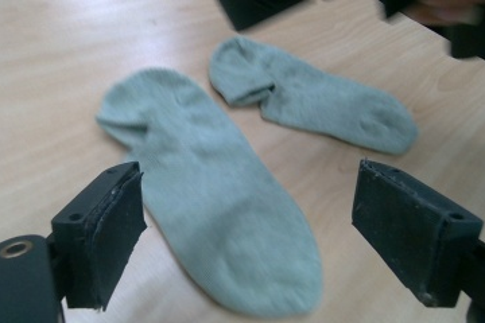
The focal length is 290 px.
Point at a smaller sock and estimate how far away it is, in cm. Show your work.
Location: (324, 112)
Endpoints: (210, 59), (413, 141)
Span in the image = √((413 - 210)² + (141 - 59)²) = 219 px
Physical span ≈ 17.8 cm
Distance = focal length × physical span / span in the image = 290 × 17.8 / 219 = 23.6 cm
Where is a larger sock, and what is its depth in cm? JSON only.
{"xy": [216, 216], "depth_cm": 17.1}
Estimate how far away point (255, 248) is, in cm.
16.3
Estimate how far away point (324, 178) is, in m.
0.199
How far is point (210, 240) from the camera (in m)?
0.161
